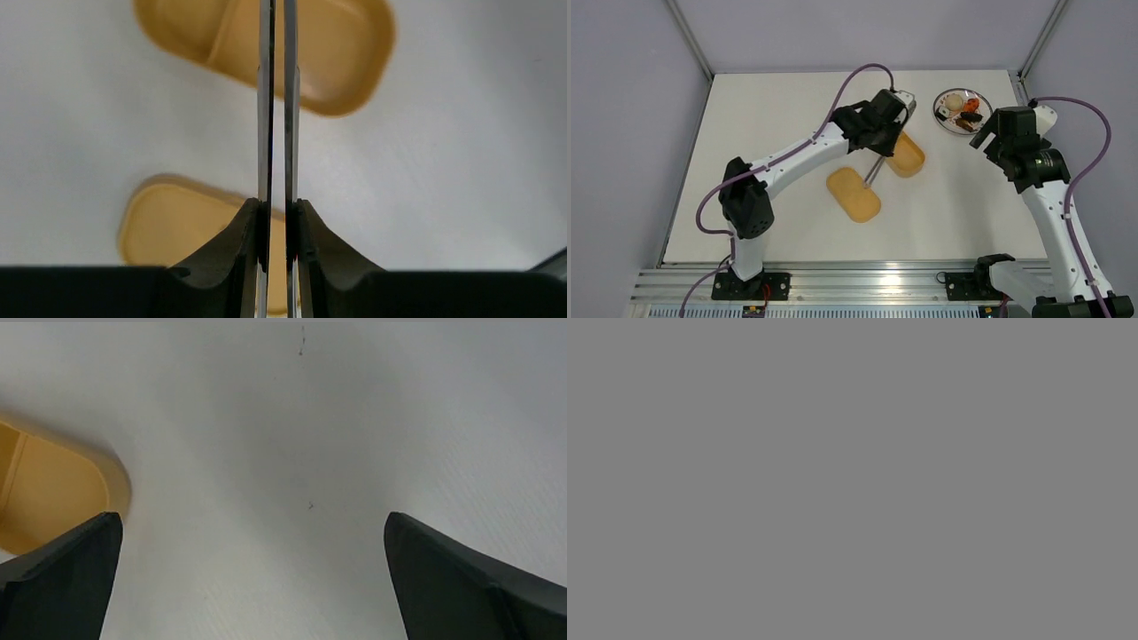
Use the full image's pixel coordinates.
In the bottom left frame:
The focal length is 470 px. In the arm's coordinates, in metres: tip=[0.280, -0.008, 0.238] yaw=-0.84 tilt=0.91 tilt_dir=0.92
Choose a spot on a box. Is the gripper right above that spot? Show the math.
Box: at (2, 477)
Spot straight below the gripper: (324, 493)
Gap right in the picture ≈ -0.287 m
Gap up in the picture ≈ 0.015 m
Picture right, in the arm's axes = (cos(yaw), sin(yaw)) = (cos(-0.84), sin(-0.84)) = (0.667, -0.745)
Picture up, in the arm's axes = (-sin(yaw), cos(yaw)) = (0.745, 0.667)
Move = gap right · picture right + gap up · picture up = -0.287 · (0.667, -0.745) + 0.015 · (0.745, 0.667) = (-0.180, 0.224) m
Goal = tip + move = (0.280, -0.008) + (-0.180, 0.224) = (0.100, 0.216) m
Length of the move = √((-0.180)² + 0.224²) = 0.287 m
Lined up (within 0.02 m)? 0.287 ≥ 0.02, so no
